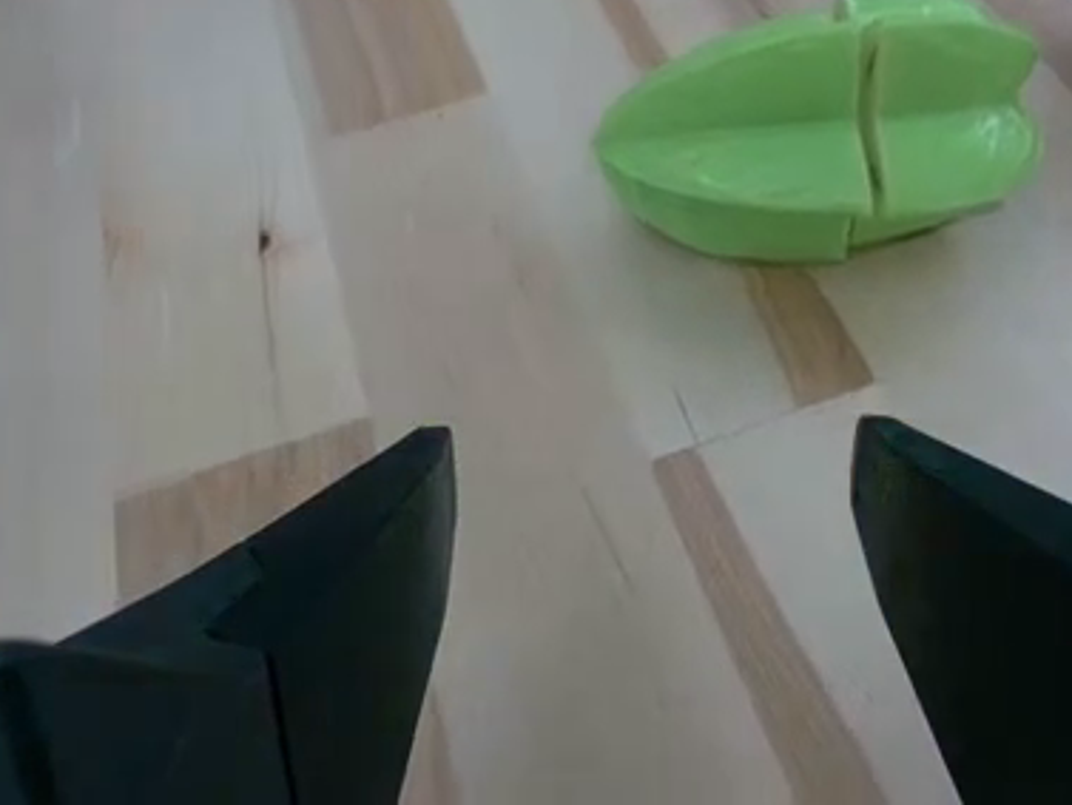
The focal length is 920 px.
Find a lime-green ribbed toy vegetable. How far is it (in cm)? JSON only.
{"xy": [828, 132], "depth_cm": 16.1}
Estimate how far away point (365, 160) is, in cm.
20.9
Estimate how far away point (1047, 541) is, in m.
0.07
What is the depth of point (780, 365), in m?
0.17
